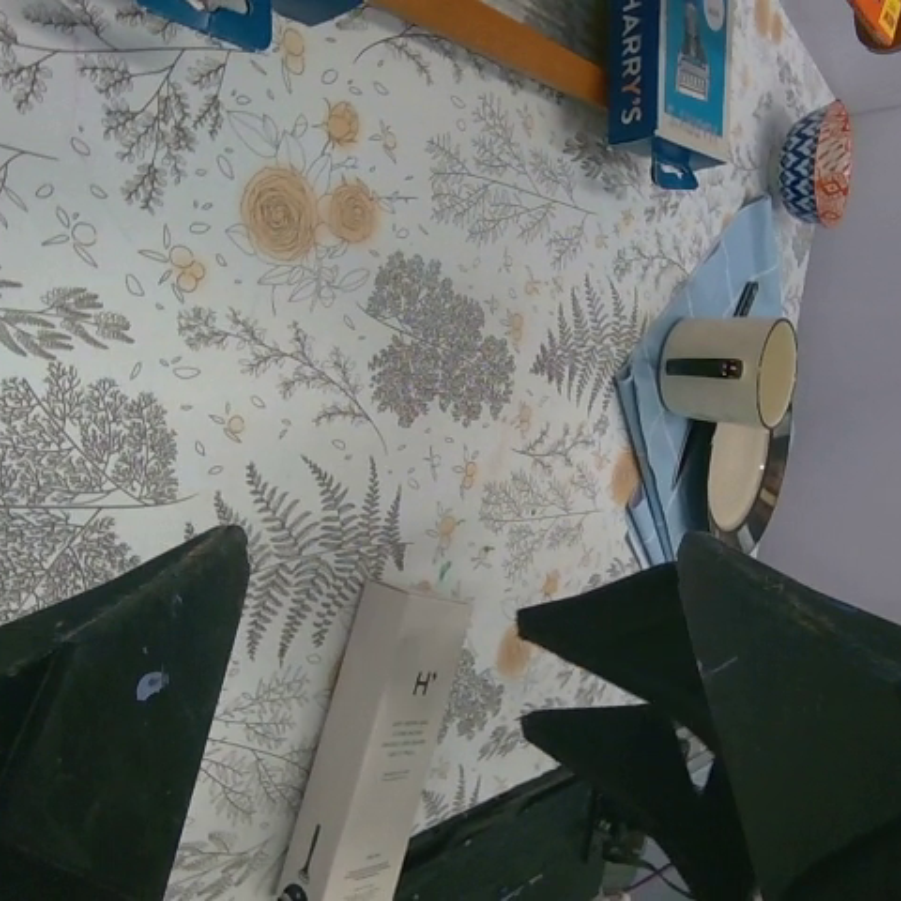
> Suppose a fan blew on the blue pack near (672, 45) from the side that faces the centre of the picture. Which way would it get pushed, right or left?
right
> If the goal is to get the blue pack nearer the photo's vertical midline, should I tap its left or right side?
right
